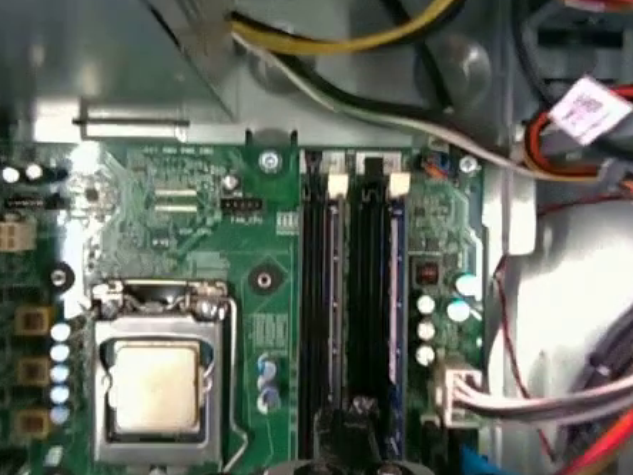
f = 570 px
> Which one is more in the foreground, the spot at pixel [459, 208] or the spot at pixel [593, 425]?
The spot at pixel [593, 425]
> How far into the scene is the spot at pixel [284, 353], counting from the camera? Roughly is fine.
Approximately 210 mm
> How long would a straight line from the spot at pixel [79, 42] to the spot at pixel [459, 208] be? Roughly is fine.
Approximately 145 mm
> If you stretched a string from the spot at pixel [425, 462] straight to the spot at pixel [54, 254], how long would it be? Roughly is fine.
Approximately 154 mm
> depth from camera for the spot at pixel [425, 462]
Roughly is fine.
Approximately 206 mm
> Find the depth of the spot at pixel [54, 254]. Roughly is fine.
Approximately 206 mm
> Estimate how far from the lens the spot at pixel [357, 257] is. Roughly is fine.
Approximately 203 mm
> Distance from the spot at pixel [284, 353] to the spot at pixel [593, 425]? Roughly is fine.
Approximately 103 mm
